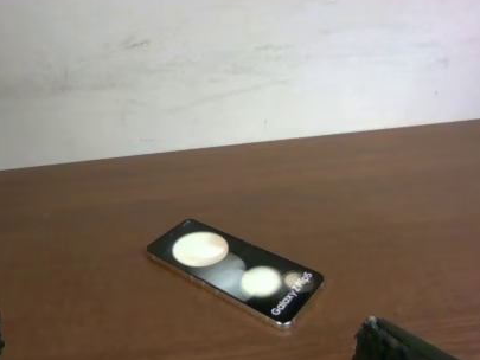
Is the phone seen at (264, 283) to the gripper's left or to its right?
right
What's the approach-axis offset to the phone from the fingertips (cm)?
19.8 centimetres
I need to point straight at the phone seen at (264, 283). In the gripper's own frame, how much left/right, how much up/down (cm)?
right: 6.9 centimetres, then down: 14.1 centimetres
